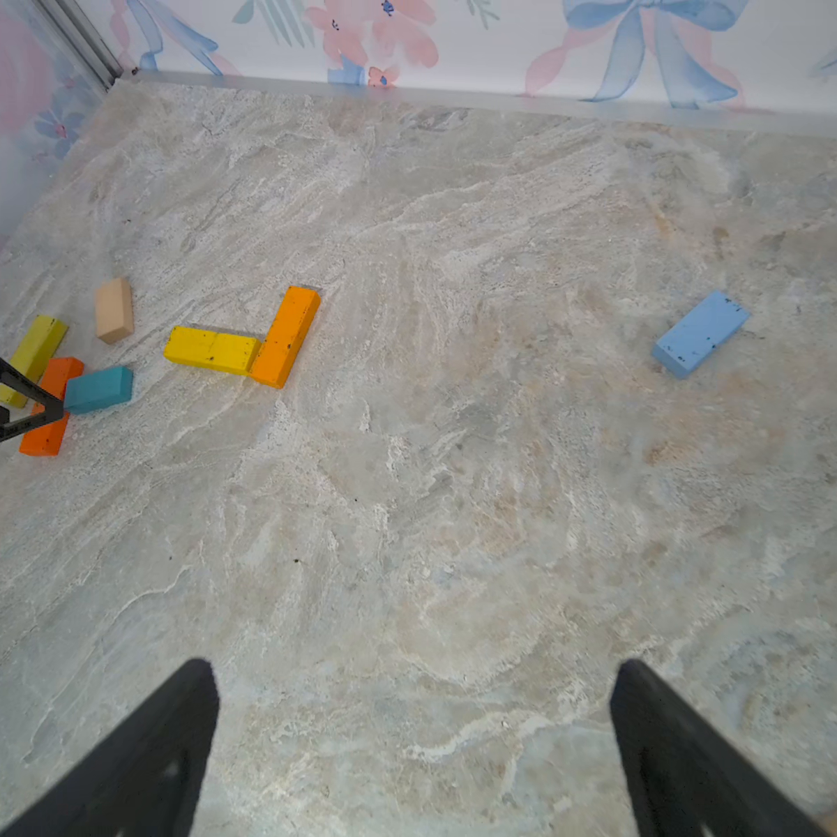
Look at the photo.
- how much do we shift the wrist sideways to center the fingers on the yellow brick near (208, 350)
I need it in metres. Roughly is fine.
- Left by 0.19 m.
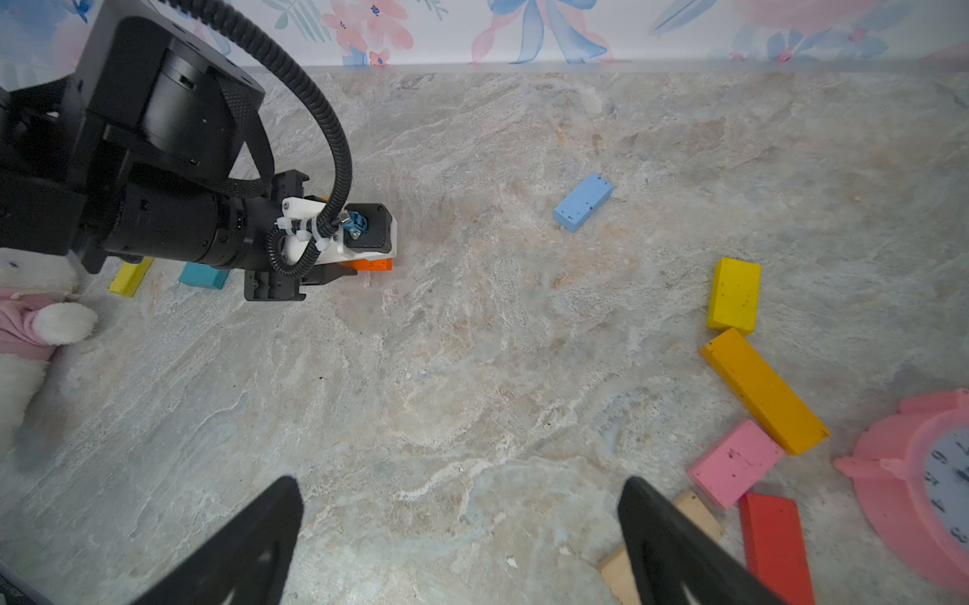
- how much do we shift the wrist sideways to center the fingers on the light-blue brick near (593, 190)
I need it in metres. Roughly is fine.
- Right by 0.14 m.
